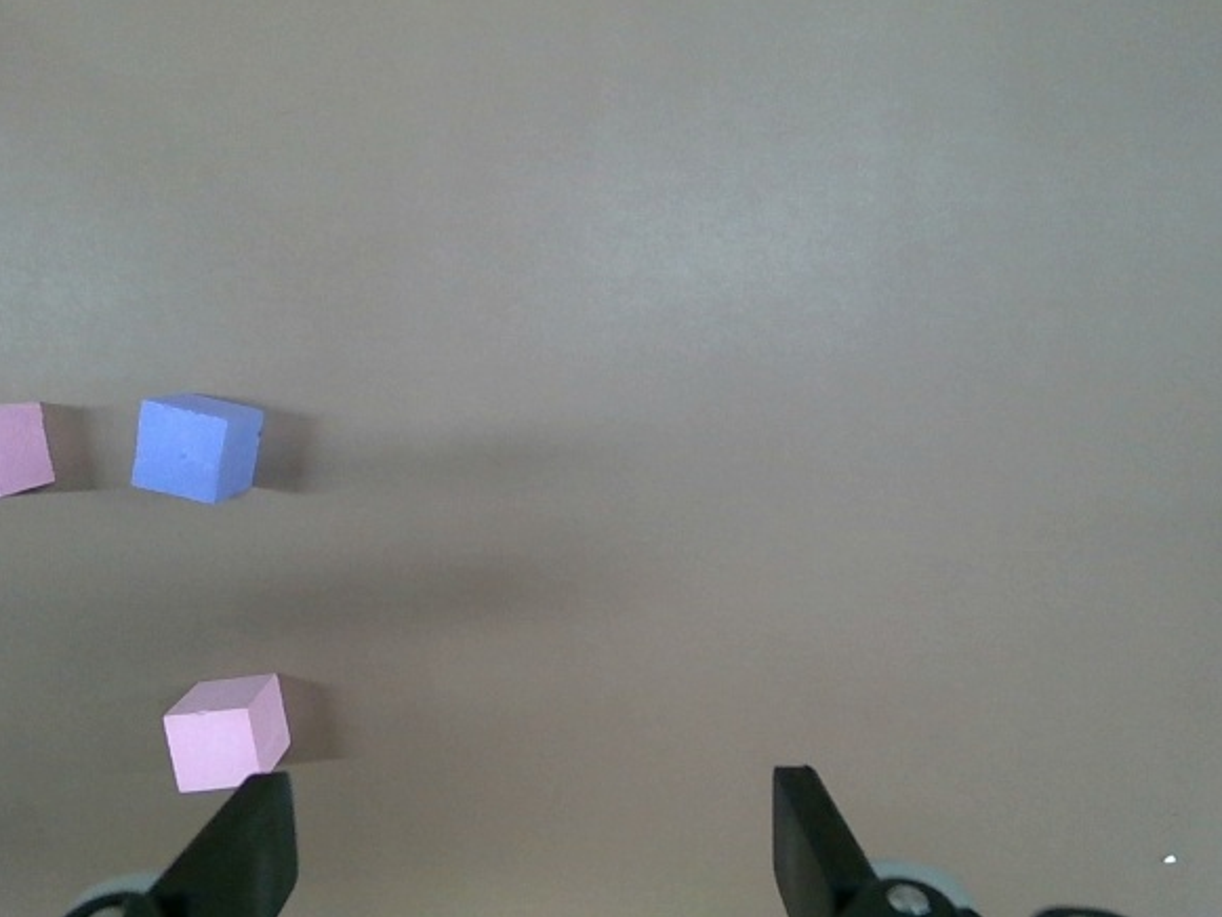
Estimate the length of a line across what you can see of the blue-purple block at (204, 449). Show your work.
Real size ≈ 7.6 cm
Edge pixels: (137, 437), (255, 458)
Size in pixels = sqrt((255 - 137)^2 + (458 - 437)^2) = 120 px
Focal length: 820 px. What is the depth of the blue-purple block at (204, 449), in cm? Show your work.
Depth = focal length * real size / size in pixels = 820 * 7.6 / 120 = 51.9 cm
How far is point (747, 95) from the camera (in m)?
0.545
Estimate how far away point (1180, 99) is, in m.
0.542
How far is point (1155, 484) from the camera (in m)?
0.592
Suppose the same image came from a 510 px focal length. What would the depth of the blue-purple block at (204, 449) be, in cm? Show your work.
Depth = focal length * real size / size in pixels = 510 * 7.6 / 120 = 32.3 cm
